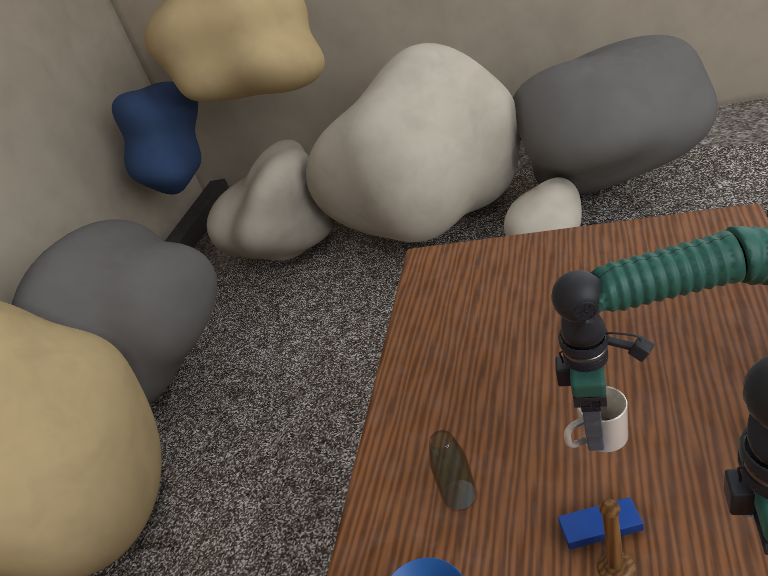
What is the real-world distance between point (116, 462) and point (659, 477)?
164.1cm

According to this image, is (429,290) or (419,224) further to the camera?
(419,224)

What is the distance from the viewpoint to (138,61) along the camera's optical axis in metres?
4.062

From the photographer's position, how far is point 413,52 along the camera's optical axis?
296.6 cm

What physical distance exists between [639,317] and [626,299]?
0.566 metres

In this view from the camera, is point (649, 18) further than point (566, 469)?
Yes

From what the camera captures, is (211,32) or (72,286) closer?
(72,286)

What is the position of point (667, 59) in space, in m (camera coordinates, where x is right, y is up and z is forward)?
(1.230, 0.991, 2.816)

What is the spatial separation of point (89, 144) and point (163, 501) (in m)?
2.113

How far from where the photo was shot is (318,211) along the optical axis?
3.433 m

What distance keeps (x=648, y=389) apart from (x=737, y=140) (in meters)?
2.641

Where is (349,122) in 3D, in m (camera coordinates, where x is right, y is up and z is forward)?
(-0.154, 0.738, 2.894)

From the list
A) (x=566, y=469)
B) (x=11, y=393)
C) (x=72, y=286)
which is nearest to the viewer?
(x=566, y=469)

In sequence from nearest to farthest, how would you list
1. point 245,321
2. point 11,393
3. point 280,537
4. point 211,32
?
point 11,393, point 280,537, point 211,32, point 245,321

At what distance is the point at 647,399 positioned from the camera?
1.206m

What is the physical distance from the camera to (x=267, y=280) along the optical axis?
3466mm

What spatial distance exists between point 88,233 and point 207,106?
1.821m

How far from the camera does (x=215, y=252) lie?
388.1cm

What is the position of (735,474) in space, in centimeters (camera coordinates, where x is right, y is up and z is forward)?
(35.3, -18.8, 65.3)

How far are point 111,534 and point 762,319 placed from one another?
73.33 inches

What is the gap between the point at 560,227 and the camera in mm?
2786

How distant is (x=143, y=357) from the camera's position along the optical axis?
2.503 m

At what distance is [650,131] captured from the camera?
2697mm
